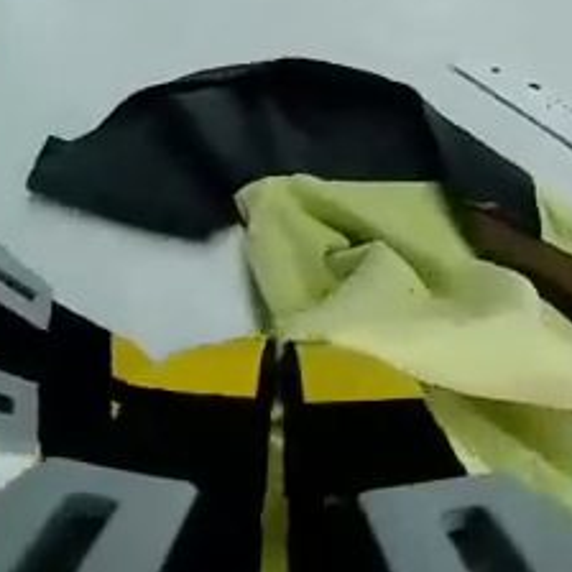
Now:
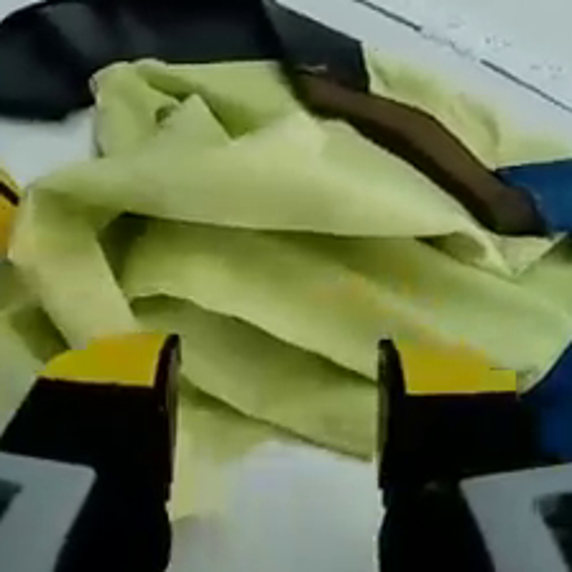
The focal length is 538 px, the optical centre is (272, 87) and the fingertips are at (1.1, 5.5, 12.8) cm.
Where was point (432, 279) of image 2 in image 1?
out of view
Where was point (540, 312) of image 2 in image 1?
out of view
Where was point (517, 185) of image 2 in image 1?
out of view
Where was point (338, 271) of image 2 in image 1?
[517, 448]
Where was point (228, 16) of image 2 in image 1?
[383, 122]
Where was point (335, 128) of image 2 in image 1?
[511, 284]
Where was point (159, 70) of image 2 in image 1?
[314, 189]
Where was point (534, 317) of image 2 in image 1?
out of view
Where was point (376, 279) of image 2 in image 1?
[548, 458]
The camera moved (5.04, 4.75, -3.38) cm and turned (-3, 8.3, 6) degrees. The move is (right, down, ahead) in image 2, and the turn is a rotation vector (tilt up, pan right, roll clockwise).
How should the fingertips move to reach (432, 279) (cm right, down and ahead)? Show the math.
In image 1: out of view, so can't triangulate
Depth: about 17.5 cm
Right of the camera: about 5.6 cm
Down from the camera: about 6.7 cm
From the fingertips = (right, down, depth) - fingertips = (5.6, 6.7, 17.5) - (1.1, 5.5, 12.8) = (4.5, 1.2, 4.7) cm
Between the fingers? no
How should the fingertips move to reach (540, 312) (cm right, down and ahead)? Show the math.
In image 1: out of view, so can't triangulate
Depth: about 16.4 cm
Right of the camera: about 9.6 cm
Down from the camera: about 8.1 cm
From the fingertips = (right, down, depth) - fingertips = (9.6, 8.1, 16.4) - (1.1, 5.5, 12.8) = (8.5, 2.6, 3.6) cm
Between the fingers? no
